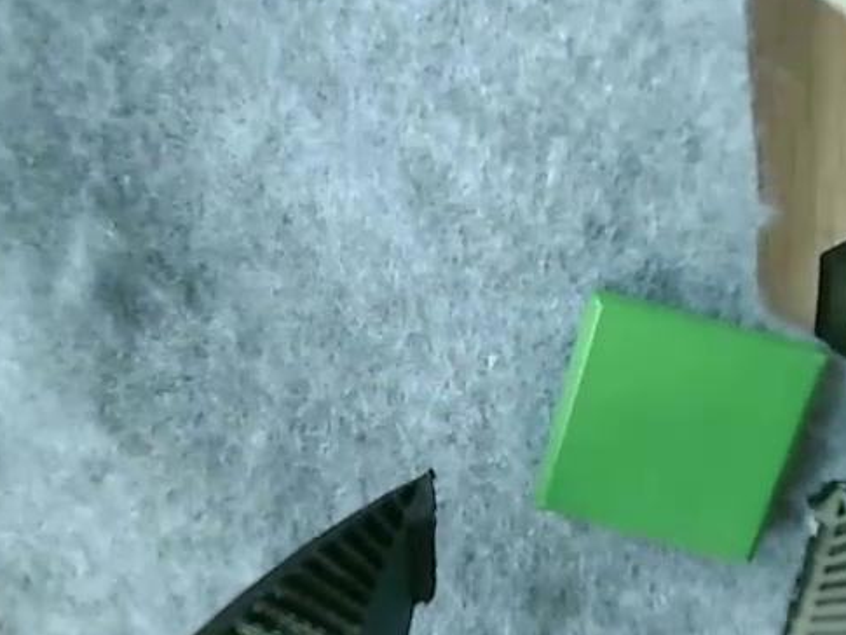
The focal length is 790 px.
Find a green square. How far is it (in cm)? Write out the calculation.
Pixel: (682, 407)
Opposite edges: (564, 395), (788, 458)
Size in pixels = √((788 − 564)² + (458 − 395)²) = 233 px
Real size ≈ 3.4 cm
Distance = focal length × real size ÷ size in pixels = 790 × 3.4 ÷ 233 = 11.5 cm
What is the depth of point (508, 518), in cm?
13.6
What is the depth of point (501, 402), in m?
0.130
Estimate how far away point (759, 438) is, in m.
0.117
